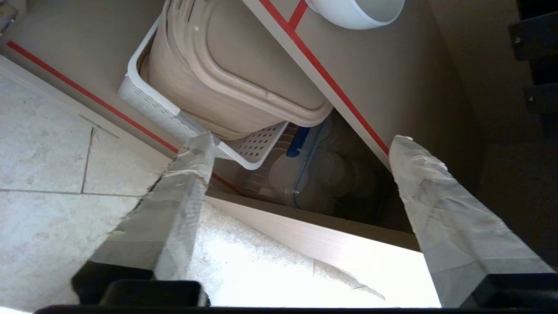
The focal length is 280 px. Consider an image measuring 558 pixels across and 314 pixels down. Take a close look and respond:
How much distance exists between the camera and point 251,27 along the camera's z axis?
0.325 m

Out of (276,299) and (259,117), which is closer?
(259,117)

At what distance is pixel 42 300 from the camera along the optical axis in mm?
519

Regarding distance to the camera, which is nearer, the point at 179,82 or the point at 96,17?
the point at 179,82

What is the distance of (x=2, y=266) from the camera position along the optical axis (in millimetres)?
483

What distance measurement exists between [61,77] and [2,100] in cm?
11.2

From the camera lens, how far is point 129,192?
0.609 metres

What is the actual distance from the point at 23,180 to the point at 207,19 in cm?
46.7

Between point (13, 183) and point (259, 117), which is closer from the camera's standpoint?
point (259, 117)

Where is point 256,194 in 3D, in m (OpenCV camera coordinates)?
(-0.052, 0.074, 0.632)

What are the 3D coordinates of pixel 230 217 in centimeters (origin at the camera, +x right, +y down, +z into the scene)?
(-13.4, 15.4, 77.4)

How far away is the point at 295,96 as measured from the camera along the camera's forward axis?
1.226ft

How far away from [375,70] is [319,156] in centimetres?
26.6

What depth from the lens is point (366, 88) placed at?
0.326m

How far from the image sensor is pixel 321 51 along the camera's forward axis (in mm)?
275

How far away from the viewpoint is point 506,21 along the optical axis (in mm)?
411

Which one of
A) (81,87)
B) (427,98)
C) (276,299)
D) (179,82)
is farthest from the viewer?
(276,299)

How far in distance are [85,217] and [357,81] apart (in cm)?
57.2

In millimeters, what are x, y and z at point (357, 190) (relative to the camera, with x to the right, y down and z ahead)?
(186, 70, 674)

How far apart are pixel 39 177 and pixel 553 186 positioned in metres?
0.959

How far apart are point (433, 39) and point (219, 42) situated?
0.338 meters

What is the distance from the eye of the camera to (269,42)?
33.9 centimetres

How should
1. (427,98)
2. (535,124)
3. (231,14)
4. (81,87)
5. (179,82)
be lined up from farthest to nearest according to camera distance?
1. (535,124)
2. (81,87)
3. (427,98)
4. (179,82)
5. (231,14)
